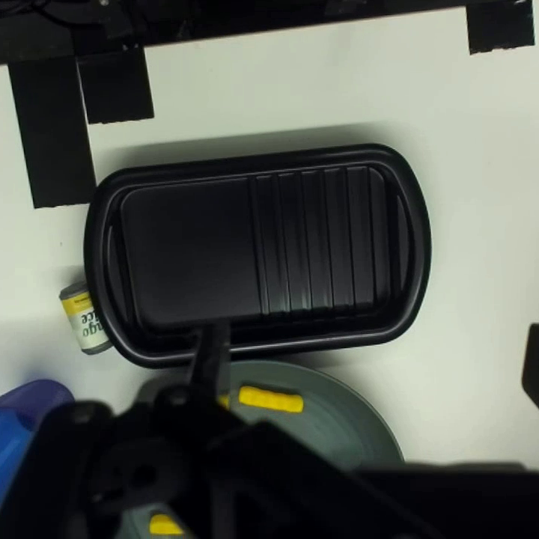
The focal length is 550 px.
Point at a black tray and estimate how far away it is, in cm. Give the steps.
Pixel: (268, 242)
Endpoints: (86, 274), (430, 239)
Apparent size = √((430 − 86)² + (274 − 239)²) = 346 px
Physical size ≈ 26.1 cm
Distance from the camera = focal length × physical size / apparent size = 550 × 26.1 / 346 = 41.5 cm
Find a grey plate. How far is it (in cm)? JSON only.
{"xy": [337, 427], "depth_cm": 47.1}
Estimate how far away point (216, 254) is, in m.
0.442
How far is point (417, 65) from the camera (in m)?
0.423
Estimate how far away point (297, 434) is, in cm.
47.1
